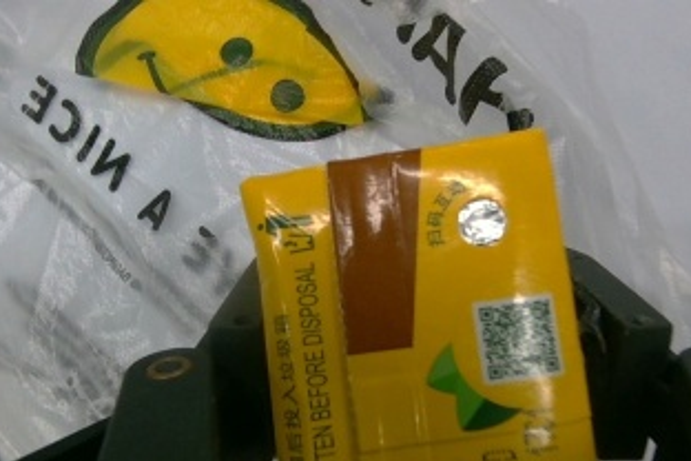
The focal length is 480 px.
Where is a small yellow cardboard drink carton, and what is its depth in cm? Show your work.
Pixel: (428, 388)
Edges: (271, 370), (576, 329)
Span in pixels = √((576 − 271)² + (370 − 329)²) = 308 px
Physical span ≈ 4.6 cm
Depth = focal length × physical span ÷ span in pixels = 480 × 4.6 ÷ 308 = 7.2 cm
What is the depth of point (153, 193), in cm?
17.1
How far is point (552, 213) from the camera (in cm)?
7.3
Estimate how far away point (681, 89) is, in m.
0.168
